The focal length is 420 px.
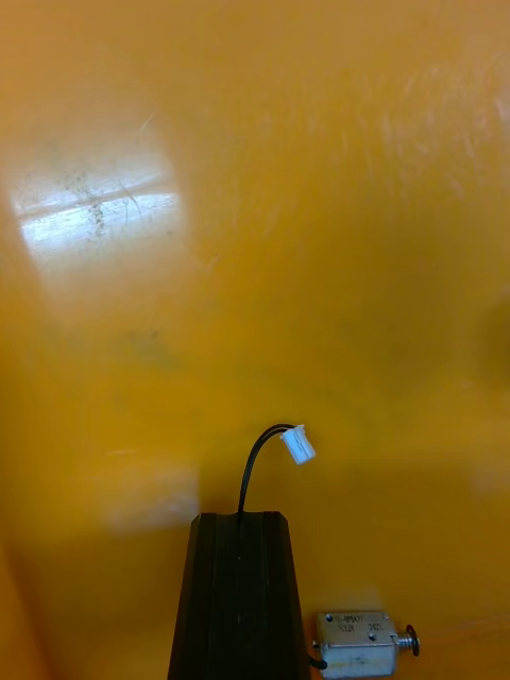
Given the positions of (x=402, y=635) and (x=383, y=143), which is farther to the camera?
(x=402, y=635)

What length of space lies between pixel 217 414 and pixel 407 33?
0.096 meters

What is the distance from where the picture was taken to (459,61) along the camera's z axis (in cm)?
9.0

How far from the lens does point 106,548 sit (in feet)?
0.364

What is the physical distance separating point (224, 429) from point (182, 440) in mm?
11

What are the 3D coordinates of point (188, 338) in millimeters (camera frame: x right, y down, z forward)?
(-13, 2, 100)

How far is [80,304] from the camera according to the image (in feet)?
0.320

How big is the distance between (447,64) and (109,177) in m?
0.078

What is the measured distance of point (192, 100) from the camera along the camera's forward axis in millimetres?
89

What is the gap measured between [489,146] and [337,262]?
4.3 cm

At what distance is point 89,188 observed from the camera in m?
0.092

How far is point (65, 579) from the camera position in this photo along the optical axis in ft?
0.369

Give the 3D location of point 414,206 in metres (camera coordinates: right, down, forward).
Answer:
(0.039, -0.028, 0.096)

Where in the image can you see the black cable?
(250, 462)

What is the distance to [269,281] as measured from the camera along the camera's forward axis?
0.098 meters

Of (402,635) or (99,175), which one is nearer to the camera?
(99,175)

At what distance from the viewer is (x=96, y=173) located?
0.092 metres
